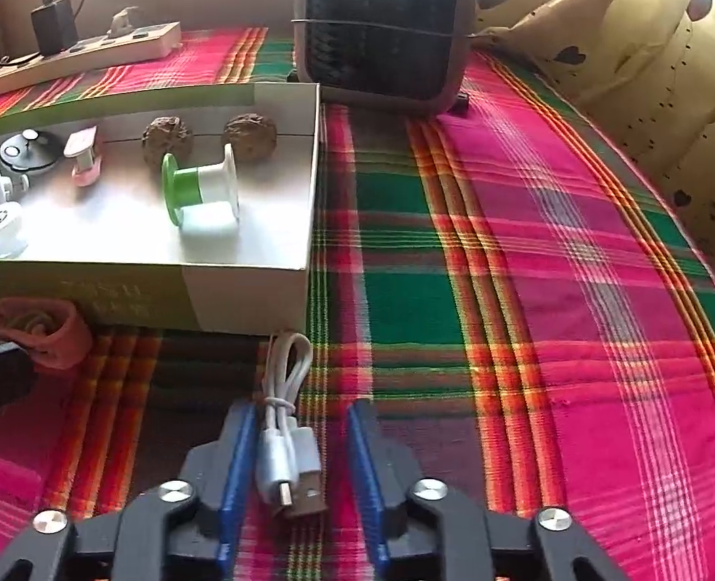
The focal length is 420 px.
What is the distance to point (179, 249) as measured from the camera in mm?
165

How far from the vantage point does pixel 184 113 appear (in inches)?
8.39

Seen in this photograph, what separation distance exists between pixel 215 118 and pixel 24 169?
4.77 inches

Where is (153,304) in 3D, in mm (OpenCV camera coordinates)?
(-67, 4, 126)

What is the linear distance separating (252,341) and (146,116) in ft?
0.546

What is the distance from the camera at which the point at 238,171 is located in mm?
204

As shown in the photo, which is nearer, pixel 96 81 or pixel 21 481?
pixel 21 481

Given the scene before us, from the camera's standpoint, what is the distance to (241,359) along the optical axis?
136mm

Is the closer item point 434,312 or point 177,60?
point 434,312

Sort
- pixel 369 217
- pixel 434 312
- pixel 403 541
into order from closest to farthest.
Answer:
pixel 403 541
pixel 434 312
pixel 369 217

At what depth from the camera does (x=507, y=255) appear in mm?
186

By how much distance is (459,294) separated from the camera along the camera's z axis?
16.7cm

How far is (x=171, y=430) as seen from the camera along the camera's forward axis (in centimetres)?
11.6

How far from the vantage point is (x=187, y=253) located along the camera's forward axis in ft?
0.537

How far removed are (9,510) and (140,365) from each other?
0.073 m

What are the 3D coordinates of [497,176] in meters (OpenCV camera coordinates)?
(0.085, -0.067, 0.233)

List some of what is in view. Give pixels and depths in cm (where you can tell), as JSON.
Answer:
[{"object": "shallow green-and-white box", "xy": [246, 299], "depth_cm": 12.6}, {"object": "coiled white USB cable", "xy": [287, 435]}, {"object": "small grey fan heater", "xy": [385, 22], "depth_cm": 21.8}, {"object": "green-and-white spool", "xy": [202, 188], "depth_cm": 16.2}]

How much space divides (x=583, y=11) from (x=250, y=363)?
1.638 feet
